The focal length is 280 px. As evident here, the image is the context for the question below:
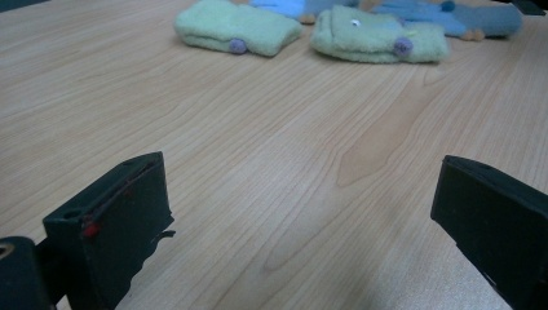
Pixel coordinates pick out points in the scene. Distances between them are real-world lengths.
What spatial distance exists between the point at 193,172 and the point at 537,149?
20.8 centimetres

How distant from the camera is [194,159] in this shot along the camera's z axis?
166 mm

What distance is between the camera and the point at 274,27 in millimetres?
258

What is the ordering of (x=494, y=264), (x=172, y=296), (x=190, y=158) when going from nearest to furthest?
1. (x=494, y=264)
2. (x=172, y=296)
3. (x=190, y=158)

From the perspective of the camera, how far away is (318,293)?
11.3 centimetres

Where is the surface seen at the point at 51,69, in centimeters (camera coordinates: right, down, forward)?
(-19.8, -7.6, 24.7)

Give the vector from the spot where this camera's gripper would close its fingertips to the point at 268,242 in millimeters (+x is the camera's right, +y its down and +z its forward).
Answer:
(-13, 34, 17)

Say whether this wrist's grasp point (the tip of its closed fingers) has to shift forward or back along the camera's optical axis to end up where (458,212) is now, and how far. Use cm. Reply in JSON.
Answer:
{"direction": "back", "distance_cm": 3.2}

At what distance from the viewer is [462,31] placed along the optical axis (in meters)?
0.268

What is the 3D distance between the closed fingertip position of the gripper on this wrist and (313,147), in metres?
0.062

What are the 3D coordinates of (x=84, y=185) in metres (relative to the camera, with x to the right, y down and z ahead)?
(-0.104, 0.017, 0.154)

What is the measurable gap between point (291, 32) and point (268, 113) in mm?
112

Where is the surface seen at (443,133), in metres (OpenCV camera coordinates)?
(0.111, -0.014, 0.181)

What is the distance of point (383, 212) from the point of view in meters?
0.140

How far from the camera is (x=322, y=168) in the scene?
6.31 inches

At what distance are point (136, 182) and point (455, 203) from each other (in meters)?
0.091

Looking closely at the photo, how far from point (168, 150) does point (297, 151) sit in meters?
0.079

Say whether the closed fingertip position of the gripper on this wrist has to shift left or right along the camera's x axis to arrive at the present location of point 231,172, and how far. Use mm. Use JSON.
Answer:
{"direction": "left", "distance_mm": 34}

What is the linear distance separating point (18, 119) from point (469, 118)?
0.316 meters

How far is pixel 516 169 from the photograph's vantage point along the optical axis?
158 mm

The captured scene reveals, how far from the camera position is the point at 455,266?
0.120 metres

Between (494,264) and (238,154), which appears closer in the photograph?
(494,264)

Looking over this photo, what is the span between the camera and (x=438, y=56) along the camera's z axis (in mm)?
238

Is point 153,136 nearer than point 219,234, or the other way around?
point 219,234

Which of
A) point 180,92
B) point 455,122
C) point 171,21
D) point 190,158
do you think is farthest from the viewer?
point 171,21

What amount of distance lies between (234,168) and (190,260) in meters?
0.056
